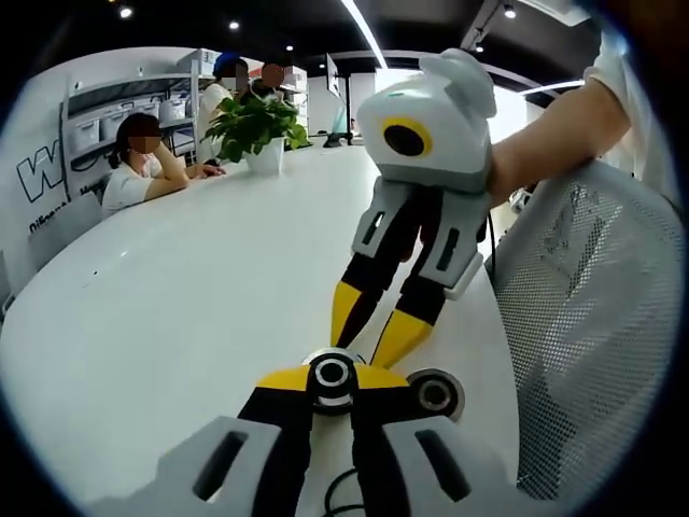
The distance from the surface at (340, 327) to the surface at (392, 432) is 9.2 centimeters.
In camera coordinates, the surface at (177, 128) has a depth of 178.6 centimeters.
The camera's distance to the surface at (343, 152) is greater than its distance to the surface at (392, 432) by 121.9 centimeters.
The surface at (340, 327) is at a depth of 14.3 centimeters.
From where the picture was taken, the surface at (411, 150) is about 10.6 centimeters away.
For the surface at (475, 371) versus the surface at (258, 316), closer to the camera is the surface at (475, 371).
